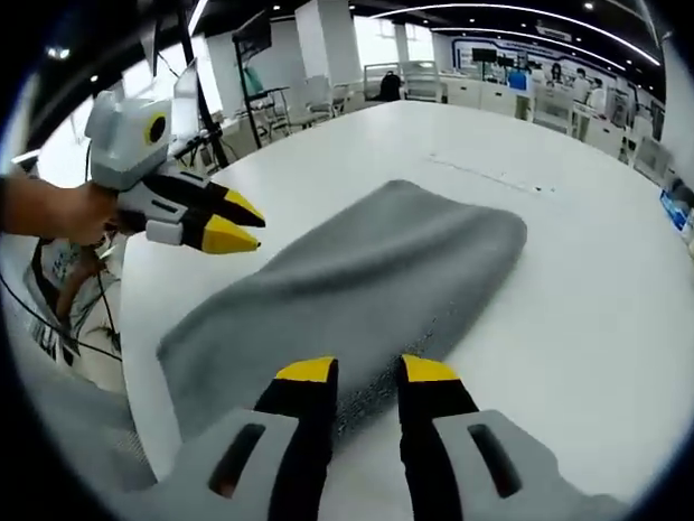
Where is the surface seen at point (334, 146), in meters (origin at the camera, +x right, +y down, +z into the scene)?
(-0.031, -0.255, 0.488)

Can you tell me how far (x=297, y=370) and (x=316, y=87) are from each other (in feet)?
11.797

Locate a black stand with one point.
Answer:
(209, 122)

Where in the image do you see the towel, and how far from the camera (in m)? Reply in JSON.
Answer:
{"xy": [371, 271], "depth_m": 0.173}

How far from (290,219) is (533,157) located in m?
0.487

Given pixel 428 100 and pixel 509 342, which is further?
pixel 428 100

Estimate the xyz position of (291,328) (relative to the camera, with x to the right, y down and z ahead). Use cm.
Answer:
(-3.7, 4.6, 15.1)

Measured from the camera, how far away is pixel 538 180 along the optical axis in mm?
280

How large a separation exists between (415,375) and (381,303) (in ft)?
0.233

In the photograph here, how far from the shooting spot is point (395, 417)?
0.124 m

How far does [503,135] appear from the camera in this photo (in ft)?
1.458

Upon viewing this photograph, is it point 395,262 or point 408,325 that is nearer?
point 408,325

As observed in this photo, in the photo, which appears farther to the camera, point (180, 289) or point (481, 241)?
point (180, 289)

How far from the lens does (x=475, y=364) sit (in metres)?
0.136

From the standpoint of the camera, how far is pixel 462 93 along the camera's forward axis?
6.241 ft

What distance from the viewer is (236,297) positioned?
16.8cm

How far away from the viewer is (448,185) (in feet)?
0.980

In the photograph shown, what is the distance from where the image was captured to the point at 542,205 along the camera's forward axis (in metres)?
0.238

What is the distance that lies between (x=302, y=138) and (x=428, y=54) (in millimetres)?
4871
